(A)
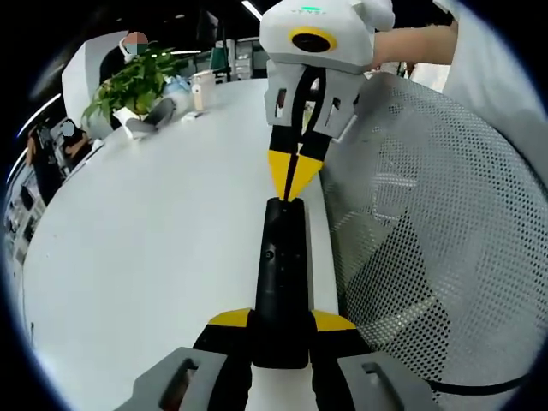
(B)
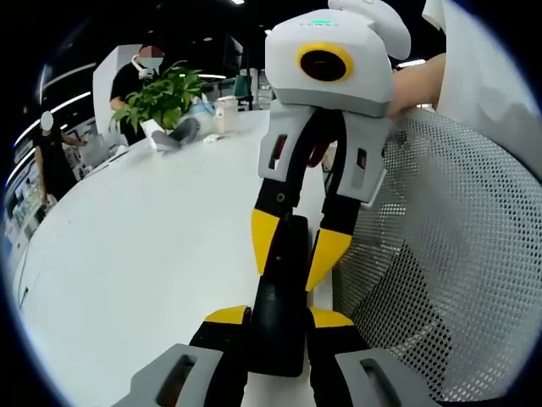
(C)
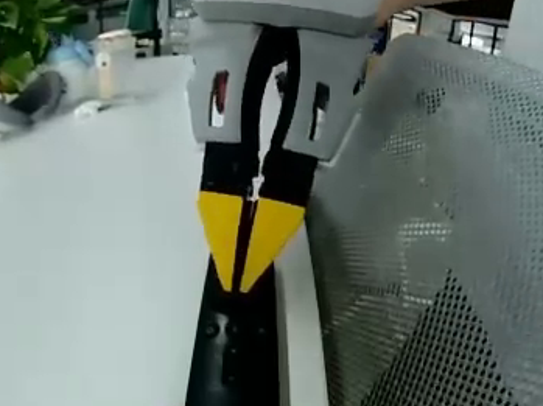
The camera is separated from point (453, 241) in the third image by 14.6cm.
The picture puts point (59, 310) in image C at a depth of 15.2cm.
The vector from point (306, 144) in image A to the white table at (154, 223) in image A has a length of 19.3cm.
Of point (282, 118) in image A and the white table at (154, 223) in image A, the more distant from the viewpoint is the white table at (154, 223) in image A.
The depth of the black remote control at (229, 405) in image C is 10.7cm.
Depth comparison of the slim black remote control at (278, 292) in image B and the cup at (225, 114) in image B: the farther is the cup.
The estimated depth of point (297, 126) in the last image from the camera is 14.2cm.
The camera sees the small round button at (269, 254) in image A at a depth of 13.6cm.
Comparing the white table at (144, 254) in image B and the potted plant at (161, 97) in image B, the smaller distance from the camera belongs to the white table.
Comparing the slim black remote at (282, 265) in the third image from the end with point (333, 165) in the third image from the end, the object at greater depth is point (333, 165) in the third image from the end.
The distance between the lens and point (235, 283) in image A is 14.0cm.
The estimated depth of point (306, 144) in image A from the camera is 13.6cm.
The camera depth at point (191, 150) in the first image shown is 28.9cm.
